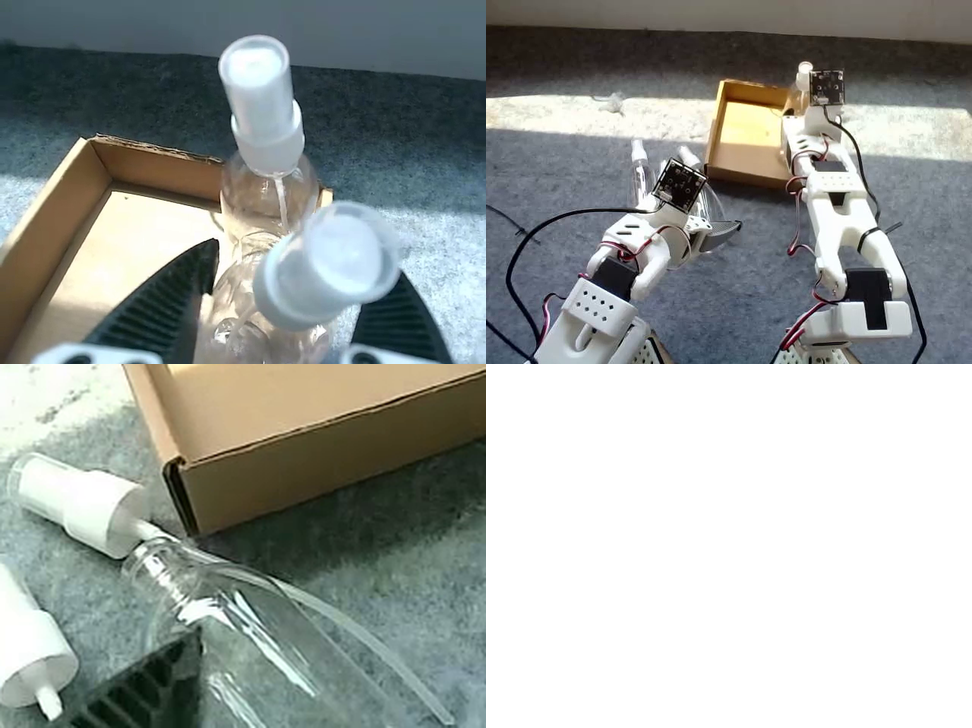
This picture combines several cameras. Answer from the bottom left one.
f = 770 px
Input: Depth reading at the surface at column 187, row 398? Give it in centimetres. Round it. Digits only.
Output: 26
Input: Depth reading at the surface at column 285, row 492? Give it in centimetres. Round it. Digits only.
Output: 22
Input: Depth reading at the surface at column 459, row 412? Give it in centimetres. Round it. Digits only.
Output: 22
Input: Depth reading at the surface at column 180, row 597? Give it in centimetres. Round it. Digits only.
Output: 22
Input: Depth reading at the surface at column 265, row 463? Give it in centimetres. Round it. Digits only.
Output: 21
